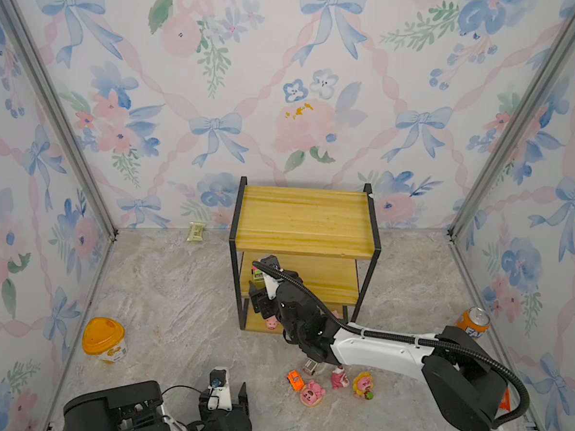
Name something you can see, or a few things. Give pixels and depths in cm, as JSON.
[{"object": "wooden three-tier shelf", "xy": [331, 237], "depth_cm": 74.6}, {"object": "pink bear cream toy", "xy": [339, 379], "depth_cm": 86.2}, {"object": "orange lid plastic jar", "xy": [103, 337], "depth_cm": 85.4}, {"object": "small green packet", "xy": [195, 234], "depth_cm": 119.9}, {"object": "orange soda can", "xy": [474, 321], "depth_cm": 88.3}, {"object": "orange toy truck", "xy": [294, 378], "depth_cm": 88.4}]
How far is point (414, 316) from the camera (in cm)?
102.0
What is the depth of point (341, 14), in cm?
78.0
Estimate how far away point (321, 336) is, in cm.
66.4
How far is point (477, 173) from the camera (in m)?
1.077
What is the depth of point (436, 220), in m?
1.225
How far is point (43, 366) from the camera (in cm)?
88.6
